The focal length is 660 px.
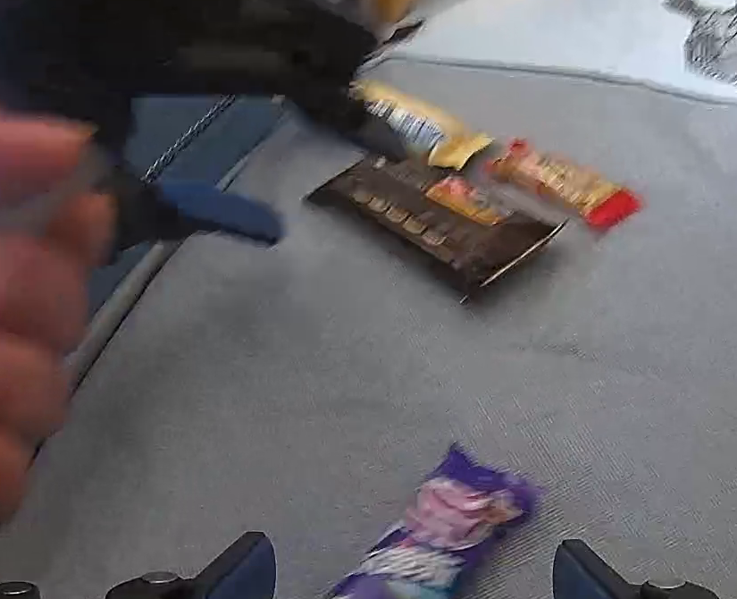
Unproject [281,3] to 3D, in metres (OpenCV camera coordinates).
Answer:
(-0.022, -0.074, 0.154)

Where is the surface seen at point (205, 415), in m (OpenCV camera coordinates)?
(-0.062, 0.042, 0.244)

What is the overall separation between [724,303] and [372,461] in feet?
0.477

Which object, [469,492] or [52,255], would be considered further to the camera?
[469,492]

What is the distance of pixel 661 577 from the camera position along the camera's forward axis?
0.531ft

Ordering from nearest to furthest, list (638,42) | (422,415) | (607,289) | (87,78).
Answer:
(87,78) → (422,415) → (607,289) → (638,42)

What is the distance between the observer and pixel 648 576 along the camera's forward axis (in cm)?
16.3

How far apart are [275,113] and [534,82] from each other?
0.161m

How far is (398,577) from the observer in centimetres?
16.7

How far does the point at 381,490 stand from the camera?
0.205 m

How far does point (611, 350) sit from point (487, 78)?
0.215m

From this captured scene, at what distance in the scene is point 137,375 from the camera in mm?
271

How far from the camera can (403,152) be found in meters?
0.231

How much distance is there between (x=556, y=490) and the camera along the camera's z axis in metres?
0.191

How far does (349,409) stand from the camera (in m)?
0.231

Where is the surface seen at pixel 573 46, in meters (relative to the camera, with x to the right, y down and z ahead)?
(0.127, -0.165, 0.392)

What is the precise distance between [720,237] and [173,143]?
0.884 feet

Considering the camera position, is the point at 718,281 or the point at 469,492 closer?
the point at 469,492

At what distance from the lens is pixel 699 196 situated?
0.898 feet

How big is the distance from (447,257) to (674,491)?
0.122 meters

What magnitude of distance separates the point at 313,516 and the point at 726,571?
128mm

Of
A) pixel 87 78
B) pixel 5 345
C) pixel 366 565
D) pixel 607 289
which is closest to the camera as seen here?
pixel 5 345

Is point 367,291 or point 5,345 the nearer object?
point 5,345
